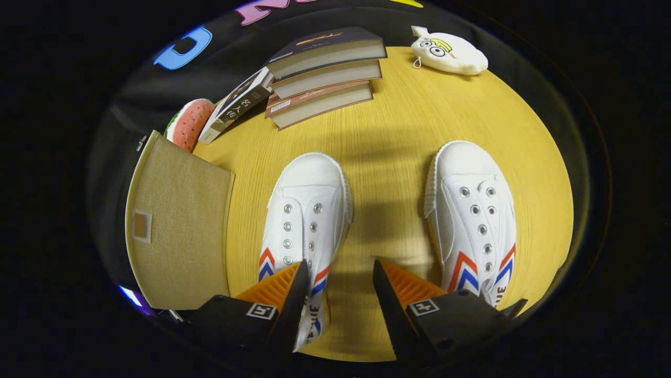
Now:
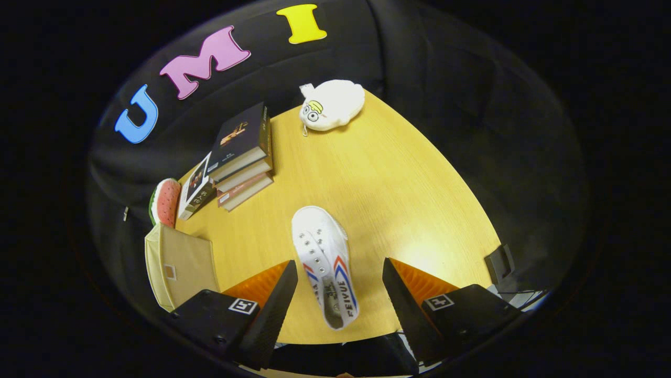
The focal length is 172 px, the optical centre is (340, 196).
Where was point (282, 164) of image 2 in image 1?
[386, 85]
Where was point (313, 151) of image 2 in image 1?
[433, 84]
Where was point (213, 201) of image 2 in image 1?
[256, 116]
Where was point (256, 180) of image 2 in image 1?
[348, 88]
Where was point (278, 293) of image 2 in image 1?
on the gripper
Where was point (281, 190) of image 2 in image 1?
[386, 112]
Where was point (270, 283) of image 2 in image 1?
on the gripper
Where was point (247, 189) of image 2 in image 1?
[326, 100]
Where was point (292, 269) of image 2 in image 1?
on the gripper
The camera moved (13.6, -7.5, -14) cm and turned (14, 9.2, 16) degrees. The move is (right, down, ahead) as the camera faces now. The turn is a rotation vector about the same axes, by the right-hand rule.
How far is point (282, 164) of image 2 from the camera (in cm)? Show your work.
In image 1: (386, 85)
Lens distortion: too large to triangulate
Depth: about 43.3 cm
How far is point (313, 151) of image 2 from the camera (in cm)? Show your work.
In image 1: (433, 84)
Lens distortion: too large to triangulate
Depth: about 42.9 cm
